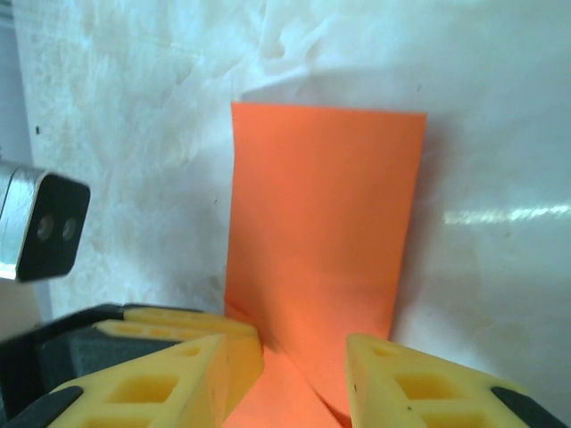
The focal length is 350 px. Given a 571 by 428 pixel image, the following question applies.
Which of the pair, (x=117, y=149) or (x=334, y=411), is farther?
(x=117, y=149)

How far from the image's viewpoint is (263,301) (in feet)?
0.50

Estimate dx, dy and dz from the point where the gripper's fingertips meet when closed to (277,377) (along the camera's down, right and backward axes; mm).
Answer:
(34, -4, -58)

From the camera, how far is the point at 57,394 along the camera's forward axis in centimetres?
6.2

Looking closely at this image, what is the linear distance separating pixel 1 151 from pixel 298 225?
630 mm

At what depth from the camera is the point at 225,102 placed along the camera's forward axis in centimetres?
16.6

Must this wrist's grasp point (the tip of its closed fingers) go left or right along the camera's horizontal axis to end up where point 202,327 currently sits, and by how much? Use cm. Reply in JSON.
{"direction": "left", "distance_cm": 3.7}

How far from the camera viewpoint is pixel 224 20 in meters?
0.16

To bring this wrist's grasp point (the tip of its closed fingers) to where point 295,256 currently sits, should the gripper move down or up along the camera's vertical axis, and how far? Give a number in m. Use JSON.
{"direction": "up", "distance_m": 0.020}

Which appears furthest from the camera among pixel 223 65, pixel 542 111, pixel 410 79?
pixel 223 65

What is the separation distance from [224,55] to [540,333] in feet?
0.52

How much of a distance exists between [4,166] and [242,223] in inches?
3.48

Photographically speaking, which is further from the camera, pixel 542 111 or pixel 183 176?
pixel 183 176

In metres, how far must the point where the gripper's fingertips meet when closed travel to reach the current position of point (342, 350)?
0.04

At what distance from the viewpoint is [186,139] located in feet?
0.64

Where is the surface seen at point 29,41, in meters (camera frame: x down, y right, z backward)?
(-0.243, -0.353, -0.479)

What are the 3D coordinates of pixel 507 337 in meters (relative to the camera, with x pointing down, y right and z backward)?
(0.031, 0.057, -0.089)

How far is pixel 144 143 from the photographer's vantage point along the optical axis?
236mm

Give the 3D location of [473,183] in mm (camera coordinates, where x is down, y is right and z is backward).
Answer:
(-9, 49, -91)

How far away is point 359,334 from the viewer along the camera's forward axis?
0.09 m

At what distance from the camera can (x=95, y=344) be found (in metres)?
0.12

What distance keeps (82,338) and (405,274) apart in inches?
4.35

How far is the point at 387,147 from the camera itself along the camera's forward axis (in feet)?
0.34

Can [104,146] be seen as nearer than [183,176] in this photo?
No

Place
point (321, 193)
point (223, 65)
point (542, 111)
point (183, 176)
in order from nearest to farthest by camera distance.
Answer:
1. point (542, 111)
2. point (321, 193)
3. point (223, 65)
4. point (183, 176)

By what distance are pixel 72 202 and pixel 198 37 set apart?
0.10 metres
